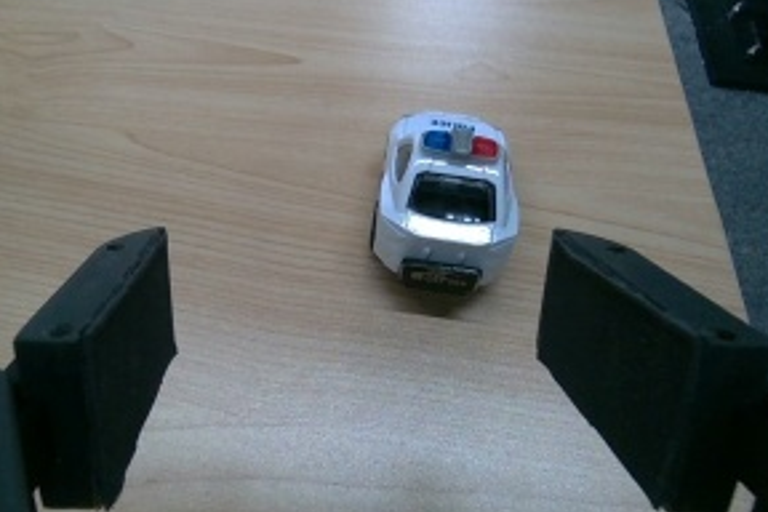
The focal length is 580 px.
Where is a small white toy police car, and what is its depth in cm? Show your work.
Position in the image: (446, 206)
Opposite edges: (381, 190), (519, 217)
Apparent span = sqrt((519 - 381)^2 + (217 - 190)^2) = 141 px
Real span ≈ 4.0 cm
Distance = focal length * real span / apparent span = 580 * 4.0 / 141 = 16.5 cm
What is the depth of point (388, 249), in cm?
16.7
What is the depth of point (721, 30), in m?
1.203
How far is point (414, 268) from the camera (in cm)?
16.2
